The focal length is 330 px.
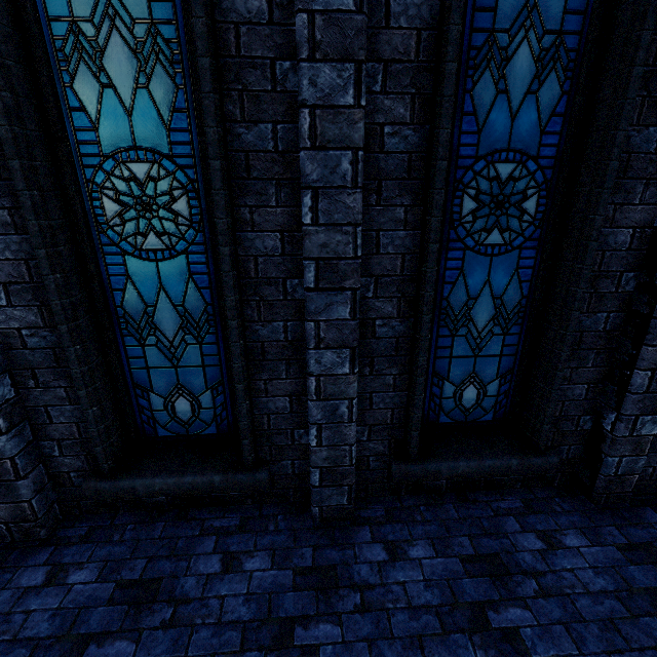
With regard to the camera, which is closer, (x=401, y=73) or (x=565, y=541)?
(x=401, y=73)

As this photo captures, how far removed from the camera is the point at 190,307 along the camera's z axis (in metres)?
3.02

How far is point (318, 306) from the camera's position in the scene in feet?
8.45

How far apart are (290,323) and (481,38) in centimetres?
265

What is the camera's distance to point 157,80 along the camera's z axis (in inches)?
96.0

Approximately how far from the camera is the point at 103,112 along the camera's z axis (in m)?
2.48

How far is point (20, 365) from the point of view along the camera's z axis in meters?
2.86

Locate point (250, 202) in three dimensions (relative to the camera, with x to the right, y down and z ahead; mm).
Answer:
(-600, -973, 2541)

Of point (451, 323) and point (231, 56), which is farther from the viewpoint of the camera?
point (451, 323)

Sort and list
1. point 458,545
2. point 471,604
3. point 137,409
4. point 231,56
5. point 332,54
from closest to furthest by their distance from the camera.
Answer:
1. point 332,54
2. point 231,56
3. point 471,604
4. point 458,545
5. point 137,409

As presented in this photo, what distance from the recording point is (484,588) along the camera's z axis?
275 centimetres

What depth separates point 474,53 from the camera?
8.25 feet

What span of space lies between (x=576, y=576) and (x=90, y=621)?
3993 mm

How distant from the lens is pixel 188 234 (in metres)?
2.81

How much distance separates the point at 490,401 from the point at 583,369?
36.3 inches

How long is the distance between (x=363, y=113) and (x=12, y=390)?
143 inches

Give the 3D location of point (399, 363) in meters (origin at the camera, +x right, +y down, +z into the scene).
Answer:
(0.67, 0.33, 3.10)

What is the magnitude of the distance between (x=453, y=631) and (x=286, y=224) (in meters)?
3.36

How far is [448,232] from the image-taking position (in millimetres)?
2951

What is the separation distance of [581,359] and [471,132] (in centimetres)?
237

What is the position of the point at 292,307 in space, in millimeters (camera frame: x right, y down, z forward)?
(-315, -182, 2842)

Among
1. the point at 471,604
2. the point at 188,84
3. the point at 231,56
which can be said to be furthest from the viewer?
the point at 471,604

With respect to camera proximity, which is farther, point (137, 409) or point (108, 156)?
point (137, 409)
